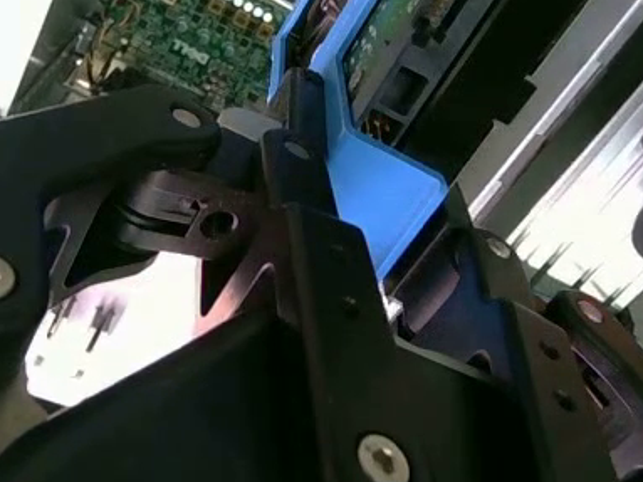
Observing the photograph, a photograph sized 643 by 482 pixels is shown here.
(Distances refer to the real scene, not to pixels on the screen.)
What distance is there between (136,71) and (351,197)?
0.367 m

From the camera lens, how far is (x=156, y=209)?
0.104 meters

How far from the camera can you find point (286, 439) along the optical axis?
2.83 inches

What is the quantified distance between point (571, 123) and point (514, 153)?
1.23 inches

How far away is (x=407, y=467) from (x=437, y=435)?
14 mm

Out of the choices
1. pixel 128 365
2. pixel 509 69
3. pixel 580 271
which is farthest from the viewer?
pixel 128 365

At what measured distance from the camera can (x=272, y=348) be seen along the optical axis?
0.082 meters

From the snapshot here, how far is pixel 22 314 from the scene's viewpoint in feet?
0.221

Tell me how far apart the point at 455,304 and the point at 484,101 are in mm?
40

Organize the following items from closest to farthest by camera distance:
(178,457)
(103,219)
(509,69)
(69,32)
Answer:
(178,457)
(103,219)
(509,69)
(69,32)

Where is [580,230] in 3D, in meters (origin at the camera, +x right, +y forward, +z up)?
(0.223, 0.576, 0.009)

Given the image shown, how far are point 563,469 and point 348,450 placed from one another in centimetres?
2.8

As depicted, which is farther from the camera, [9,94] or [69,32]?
[69,32]

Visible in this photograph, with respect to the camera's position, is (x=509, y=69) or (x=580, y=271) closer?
(x=509, y=69)

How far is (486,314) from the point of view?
0.108 m

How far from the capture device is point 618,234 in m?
0.579

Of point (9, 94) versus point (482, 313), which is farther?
point (9, 94)

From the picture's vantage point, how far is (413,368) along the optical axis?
0.295 feet

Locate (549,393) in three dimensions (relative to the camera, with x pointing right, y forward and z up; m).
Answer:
(0.030, 0.088, -0.020)

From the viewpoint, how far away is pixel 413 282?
0.439ft

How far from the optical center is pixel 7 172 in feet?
0.265

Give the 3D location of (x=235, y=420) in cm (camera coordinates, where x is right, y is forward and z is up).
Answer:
(-0.9, 7.2, -1.9)

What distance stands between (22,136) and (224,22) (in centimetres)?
37.8
